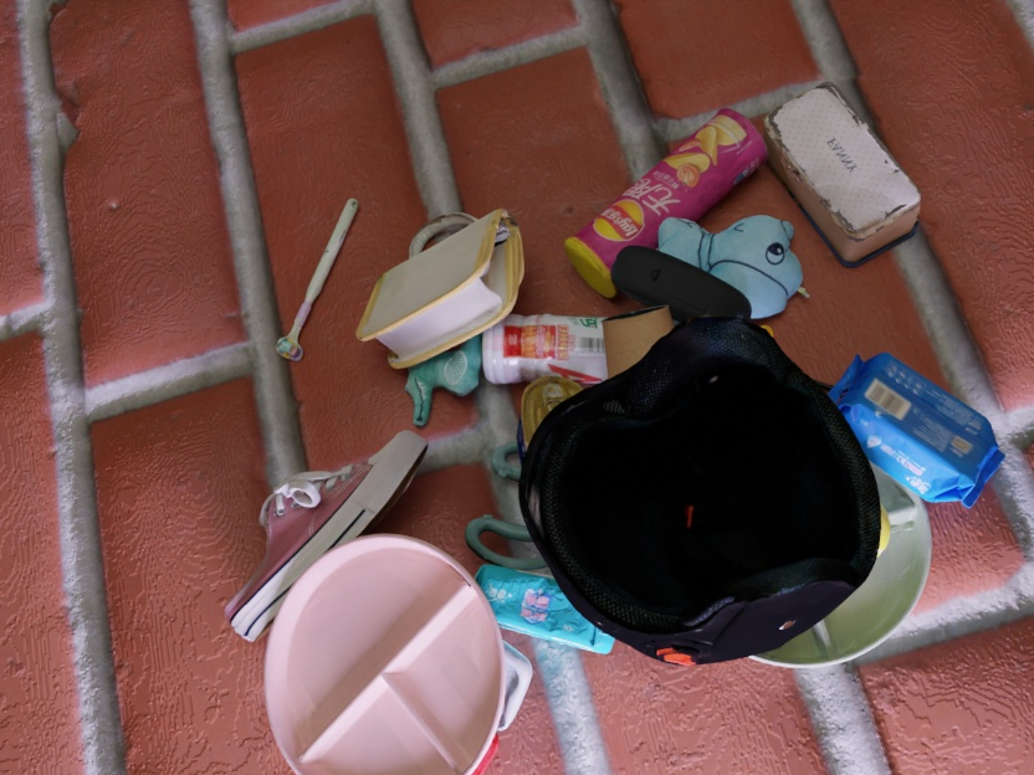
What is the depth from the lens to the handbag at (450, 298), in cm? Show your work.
Edge pixels: (357, 338), (523, 245)
Physical span parallel to the image plane: about 18.3 cm
Span in pixels = sqrt((523 - 357)^2 + (338 - 245)^2) = 190 px
Focal length: about 1140 px
Distance = focal length * physical span / span in pixels = 1140 * 18.3 / 190 = 109.8 cm
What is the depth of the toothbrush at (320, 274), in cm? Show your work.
Edge pixels: (350, 198), (287, 360)
Physical span parallel to the image plane: about 17.9 cm
Span in pixels = sqrt((350 - 287)^2 + (360 - 198)^2) = 174 px
Distance = focal length * physical span / span in pixels = 1140 * 17.9 / 174 = 117.3 cm
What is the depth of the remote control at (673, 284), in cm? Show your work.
Edge pixels: (617, 253), (749, 320)
Physical span parallel to the image plane: about 13.3 cm
Span in pixels = sqrt((749 - 617)^2 + (320 - 253)^2) = 148 px
Distance = focal length * physical span / span in pixels = 1140 * 13.3 / 148 = 102.4 cm
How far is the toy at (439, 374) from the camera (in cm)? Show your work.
Edge pixels: (479, 335), (414, 426)
Physical span parallel to the image plane: about 10.7 cm
Span in pixels = sqrt((479 - 414)^2 + (426 - 335)^2) = 112 px
Distance = focal length * physical span / span in pixels = 1140 * 10.7 / 112 = 108.9 cm
